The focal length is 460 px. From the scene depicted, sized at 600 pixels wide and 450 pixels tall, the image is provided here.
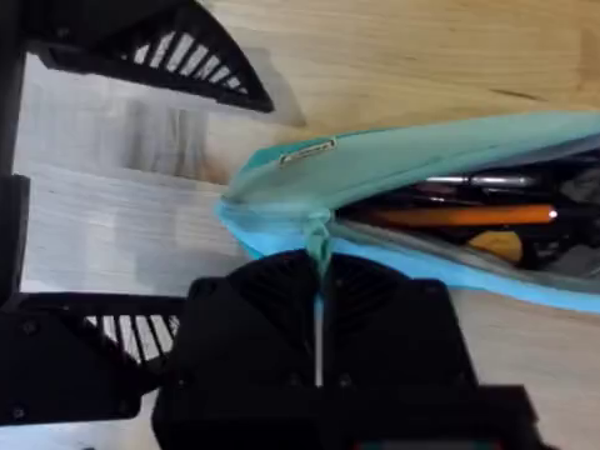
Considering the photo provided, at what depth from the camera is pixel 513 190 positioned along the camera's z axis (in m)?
0.26

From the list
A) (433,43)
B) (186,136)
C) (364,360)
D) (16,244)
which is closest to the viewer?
(364,360)

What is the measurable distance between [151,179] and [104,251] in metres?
0.06

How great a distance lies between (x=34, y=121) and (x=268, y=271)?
25.7 cm

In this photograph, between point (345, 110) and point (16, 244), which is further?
point (345, 110)

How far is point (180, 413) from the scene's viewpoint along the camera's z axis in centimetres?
9.4

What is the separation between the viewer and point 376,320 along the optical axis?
124 mm

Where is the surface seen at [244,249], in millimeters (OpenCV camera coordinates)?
(-37, 16, 309)

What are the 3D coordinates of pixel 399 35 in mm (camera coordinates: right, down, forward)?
(64, -122, 291)

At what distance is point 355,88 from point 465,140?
0.11 metres

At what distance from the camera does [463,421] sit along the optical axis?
88 mm

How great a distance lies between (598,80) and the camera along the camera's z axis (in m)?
0.28

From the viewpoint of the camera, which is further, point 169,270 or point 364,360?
point 169,270

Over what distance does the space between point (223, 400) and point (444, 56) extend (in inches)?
10.39

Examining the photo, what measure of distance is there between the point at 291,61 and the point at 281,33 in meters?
0.02

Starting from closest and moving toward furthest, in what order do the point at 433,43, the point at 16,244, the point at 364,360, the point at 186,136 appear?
the point at 364,360 → the point at 16,244 → the point at 433,43 → the point at 186,136

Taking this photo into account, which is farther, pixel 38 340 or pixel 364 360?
pixel 38 340

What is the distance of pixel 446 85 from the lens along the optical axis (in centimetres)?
28.9

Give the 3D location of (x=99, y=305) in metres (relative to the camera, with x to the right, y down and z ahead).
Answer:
(-0.078, 0.031, 0.181)

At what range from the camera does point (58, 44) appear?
160 mm

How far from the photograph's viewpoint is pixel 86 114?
12.56 inches

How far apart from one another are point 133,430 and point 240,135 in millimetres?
219

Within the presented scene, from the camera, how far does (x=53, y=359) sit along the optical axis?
0.16 metres
